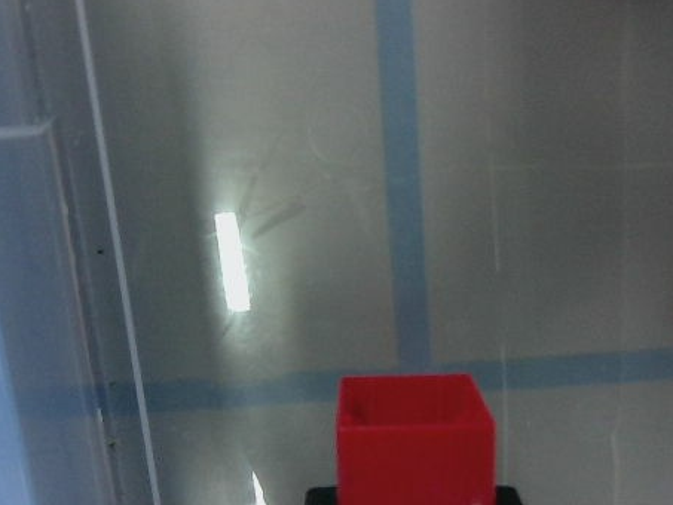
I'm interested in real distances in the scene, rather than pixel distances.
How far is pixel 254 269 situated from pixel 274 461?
59mm

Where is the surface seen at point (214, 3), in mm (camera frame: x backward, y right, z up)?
(-184, -32, 65)

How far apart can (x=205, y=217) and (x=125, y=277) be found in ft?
0.10

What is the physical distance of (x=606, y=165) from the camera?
18.7 cm

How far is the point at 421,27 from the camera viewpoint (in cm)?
18.3

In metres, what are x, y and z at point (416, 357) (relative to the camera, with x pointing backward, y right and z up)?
(-0.198, 0.023, -0.030)

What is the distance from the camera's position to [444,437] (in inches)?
5.25

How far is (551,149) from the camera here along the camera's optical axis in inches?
7.36

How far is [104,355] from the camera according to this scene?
0.659 ft

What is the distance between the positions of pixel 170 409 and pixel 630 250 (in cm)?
14.0

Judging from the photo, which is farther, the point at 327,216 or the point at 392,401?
the point at 327,216

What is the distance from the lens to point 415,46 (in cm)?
18.4

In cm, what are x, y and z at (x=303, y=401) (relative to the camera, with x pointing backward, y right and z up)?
(-20.1, -1.0, -4.4)

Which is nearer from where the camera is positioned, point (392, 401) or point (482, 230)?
point (392, 401)

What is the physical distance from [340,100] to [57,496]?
13.3 cm

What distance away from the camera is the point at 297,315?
0.20 metres

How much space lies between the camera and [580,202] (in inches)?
7.44

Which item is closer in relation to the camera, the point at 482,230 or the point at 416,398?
the point at 416,398

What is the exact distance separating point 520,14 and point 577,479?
134 mm

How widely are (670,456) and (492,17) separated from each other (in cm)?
13.7

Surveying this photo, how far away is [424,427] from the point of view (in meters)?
0.14
